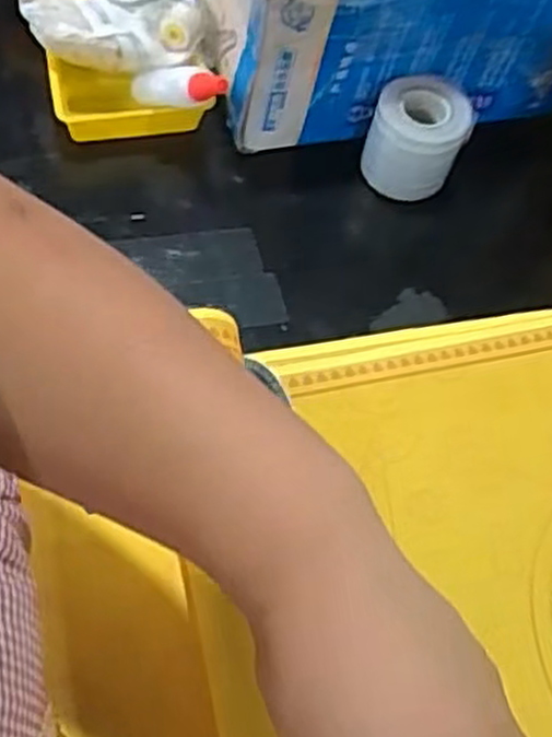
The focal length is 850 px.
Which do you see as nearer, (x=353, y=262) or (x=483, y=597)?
(x=483, y=597)

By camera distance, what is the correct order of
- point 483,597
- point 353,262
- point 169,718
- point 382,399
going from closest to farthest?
point 169,718, point 483,597, point 382,399, point 353,262

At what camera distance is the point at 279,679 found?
27.1 centimetres

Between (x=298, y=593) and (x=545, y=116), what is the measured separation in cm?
57.3

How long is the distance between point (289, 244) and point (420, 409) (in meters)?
0.173

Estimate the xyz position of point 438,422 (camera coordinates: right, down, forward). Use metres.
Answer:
(0.104, 0.036, 0.558)

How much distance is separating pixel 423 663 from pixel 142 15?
0.551 meters

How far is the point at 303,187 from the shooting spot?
2.162 ft

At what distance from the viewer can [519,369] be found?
1.923ft

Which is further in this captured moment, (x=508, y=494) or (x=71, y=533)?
(x=508, y=494)

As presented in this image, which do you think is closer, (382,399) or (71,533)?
(71,533)

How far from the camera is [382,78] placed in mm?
636

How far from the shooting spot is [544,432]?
1.855 feet

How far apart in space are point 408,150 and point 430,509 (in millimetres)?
260

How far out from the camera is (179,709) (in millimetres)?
436

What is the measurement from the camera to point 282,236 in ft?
2.131

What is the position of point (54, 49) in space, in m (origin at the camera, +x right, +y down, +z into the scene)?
(-0.164, -0.234, 0.627)

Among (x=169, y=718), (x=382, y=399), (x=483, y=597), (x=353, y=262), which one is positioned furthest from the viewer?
(x=353, y=262)

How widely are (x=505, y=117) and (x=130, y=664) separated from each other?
51.5cm

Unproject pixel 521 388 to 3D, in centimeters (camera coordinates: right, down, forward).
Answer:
(16.2, 1.4, 57.9)

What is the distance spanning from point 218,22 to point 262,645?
20.31 inches

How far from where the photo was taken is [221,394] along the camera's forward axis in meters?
0.290

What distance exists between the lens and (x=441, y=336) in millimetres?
594
